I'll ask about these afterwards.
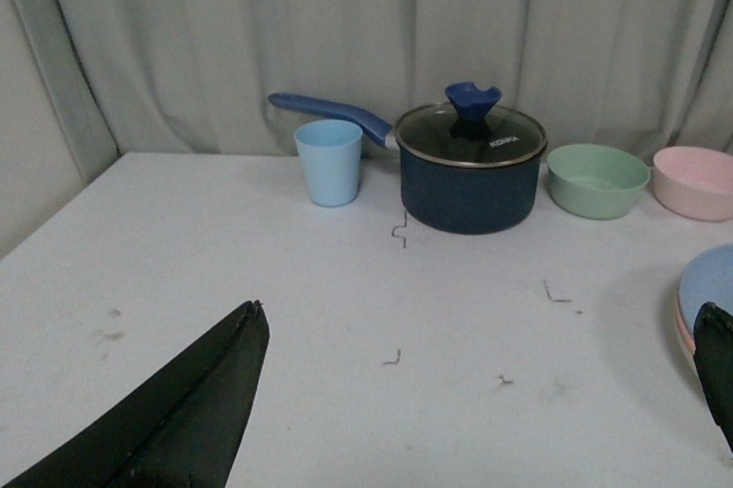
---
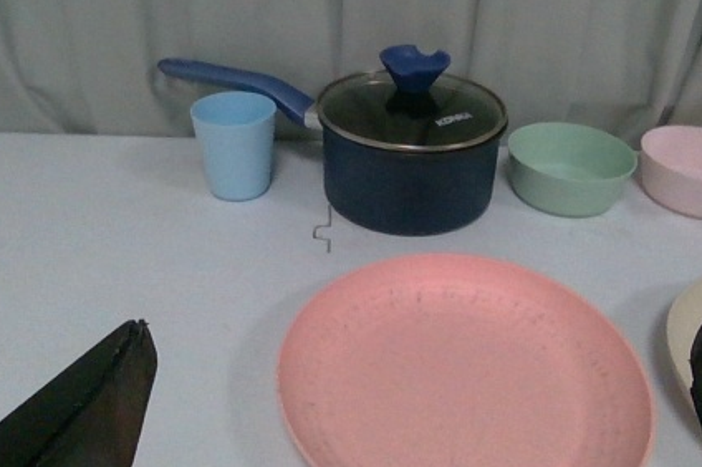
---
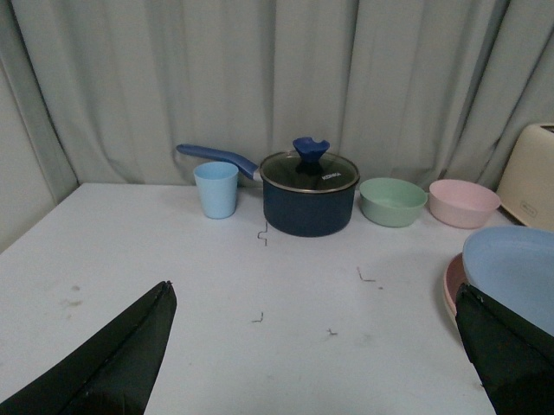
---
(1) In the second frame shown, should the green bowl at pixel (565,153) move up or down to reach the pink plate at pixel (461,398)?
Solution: Down.
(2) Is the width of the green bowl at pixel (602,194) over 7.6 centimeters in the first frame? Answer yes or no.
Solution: Yes.
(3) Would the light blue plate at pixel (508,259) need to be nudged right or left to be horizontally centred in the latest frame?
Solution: Left.
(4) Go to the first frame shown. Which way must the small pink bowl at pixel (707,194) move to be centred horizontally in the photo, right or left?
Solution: Left.
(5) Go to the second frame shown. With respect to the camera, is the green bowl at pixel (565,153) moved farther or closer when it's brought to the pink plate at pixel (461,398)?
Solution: Closer.
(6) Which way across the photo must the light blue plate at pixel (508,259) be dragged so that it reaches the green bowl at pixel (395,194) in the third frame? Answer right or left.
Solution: Left.
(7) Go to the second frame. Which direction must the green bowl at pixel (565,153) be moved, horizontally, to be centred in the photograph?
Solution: Left.
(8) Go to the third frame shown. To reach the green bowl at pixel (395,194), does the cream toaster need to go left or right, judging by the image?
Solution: Left.
